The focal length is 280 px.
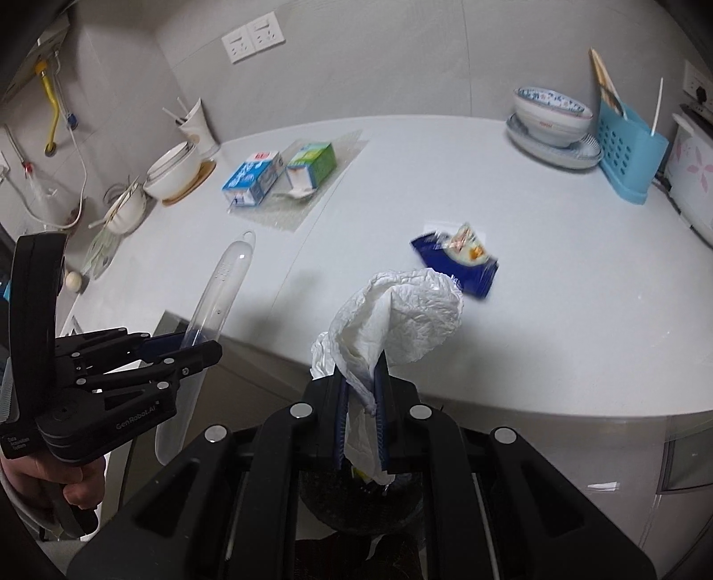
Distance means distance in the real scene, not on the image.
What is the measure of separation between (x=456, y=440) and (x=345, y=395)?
4.1 centimetres

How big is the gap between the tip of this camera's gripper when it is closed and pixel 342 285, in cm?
17.6

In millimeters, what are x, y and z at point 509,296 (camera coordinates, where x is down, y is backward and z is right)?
(6, -248, 147)

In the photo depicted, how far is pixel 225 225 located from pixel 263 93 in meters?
0.412

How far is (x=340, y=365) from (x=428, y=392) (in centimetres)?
15.1

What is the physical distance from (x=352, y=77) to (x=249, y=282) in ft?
1.600

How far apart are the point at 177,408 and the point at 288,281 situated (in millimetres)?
196

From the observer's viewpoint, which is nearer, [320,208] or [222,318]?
[222,318]

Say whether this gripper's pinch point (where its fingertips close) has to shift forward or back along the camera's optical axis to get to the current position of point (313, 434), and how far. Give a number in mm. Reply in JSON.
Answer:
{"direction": "back", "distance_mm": 58}

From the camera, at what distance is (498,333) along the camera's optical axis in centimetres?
23.1

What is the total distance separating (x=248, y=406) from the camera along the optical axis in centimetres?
60.0

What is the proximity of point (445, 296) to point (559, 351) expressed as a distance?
0.565ft

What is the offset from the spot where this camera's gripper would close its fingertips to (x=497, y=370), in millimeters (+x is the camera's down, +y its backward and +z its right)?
(34, -84, 117)

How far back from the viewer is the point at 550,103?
1.136 feet

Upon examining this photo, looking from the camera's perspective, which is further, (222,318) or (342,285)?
(342,285)

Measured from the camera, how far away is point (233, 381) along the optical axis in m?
0.547

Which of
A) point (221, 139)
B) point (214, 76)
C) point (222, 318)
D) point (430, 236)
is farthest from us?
point (221, 139)

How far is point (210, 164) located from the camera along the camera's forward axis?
62.0cm

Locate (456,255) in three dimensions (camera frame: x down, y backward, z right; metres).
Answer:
(-0.033, -0.246, 0.088)

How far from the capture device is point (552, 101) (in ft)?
1.116

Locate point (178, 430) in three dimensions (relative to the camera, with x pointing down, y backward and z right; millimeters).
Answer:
(108, -157, -143)

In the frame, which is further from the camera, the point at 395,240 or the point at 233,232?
the point at 233,232

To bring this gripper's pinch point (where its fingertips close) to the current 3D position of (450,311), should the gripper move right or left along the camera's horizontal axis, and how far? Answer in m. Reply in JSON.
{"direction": "right", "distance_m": 0.042}

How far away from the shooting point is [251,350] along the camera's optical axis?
290 millimetres

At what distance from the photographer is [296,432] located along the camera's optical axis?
70 mm

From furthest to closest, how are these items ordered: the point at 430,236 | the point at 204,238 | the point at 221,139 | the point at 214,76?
the point at 221,139, the point at 214,76, the point at 204,238, the point at 430,236

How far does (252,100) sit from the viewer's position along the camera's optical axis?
0.563 m
